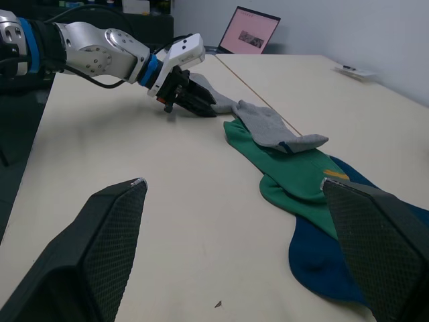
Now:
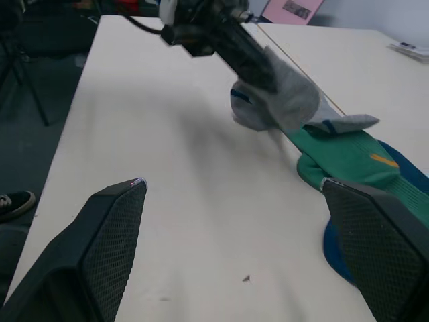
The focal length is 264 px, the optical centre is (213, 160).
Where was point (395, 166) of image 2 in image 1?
[346, 178]
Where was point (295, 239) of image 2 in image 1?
[263, 258]
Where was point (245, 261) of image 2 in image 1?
[216, 286]
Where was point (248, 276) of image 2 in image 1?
[220, 302]
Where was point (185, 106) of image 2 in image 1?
[149, 139]
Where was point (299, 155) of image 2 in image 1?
[261, 176]
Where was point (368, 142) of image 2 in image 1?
[321, 159]
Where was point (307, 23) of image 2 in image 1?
[261, 52]
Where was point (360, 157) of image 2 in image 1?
[315, 173]
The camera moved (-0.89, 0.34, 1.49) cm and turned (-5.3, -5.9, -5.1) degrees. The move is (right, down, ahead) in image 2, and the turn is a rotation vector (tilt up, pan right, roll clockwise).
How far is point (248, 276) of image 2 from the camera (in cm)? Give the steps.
In image 1: (220, 302)
Lens distortion: small
With the camera's turn undone = (220, 302) rotated by (5.3, 5.9, 5.1) degrees = (235, 274)
Parallax in x = 235 − 248 = -13 px
Pixels from centre = 235 − 213 = 22 px
Depth = (focal length × move right − pixels from centre × move ahead) / parallax = (264 × (-0.89) − 22 × 1.49) / (-13) = (-234.96 − 32.78) / (-13) = -267.74 / (-13) = 20.6 cm
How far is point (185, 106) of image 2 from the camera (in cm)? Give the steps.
In image 1: (149, 139)
Lens distortion: small
With the camera's turn undone = (149, 139) rotated by (5.3, 5.9, 5.1) degrees = (180, 110)
Parallax in x = 180 − 185 = -5 px, too small to triangulate
Depth by eye ≈ 36.5 cm
